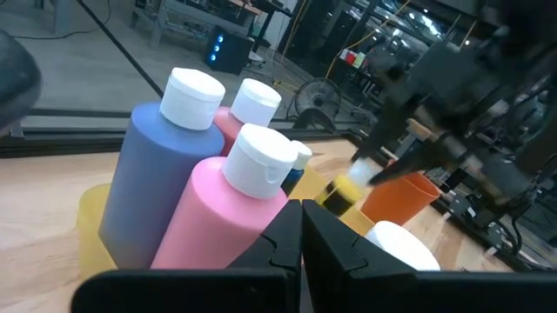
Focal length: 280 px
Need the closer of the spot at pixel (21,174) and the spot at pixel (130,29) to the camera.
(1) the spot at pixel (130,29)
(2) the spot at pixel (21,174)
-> (2)
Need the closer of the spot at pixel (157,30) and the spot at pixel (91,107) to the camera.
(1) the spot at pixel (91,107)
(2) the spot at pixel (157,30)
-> (1)
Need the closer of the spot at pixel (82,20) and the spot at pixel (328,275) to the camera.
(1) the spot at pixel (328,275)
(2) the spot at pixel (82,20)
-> (1)
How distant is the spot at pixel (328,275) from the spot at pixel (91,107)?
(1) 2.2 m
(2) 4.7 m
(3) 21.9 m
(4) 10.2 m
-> (1)
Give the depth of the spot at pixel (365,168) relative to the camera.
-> 0.3 m
